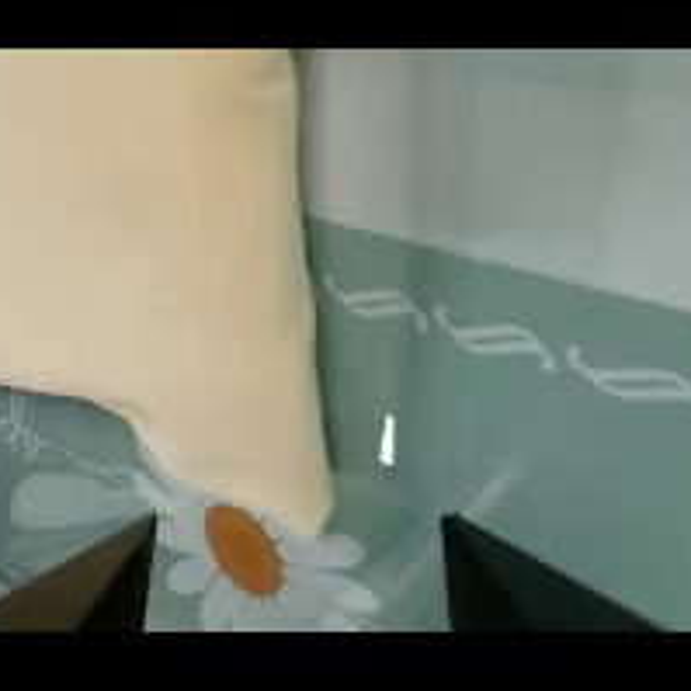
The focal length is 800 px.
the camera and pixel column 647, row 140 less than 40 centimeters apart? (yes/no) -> Yes
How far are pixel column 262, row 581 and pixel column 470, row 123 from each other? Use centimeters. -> Approximately 19.0 centimeters
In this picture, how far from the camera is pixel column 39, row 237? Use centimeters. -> Approximately 29.9 centimeters
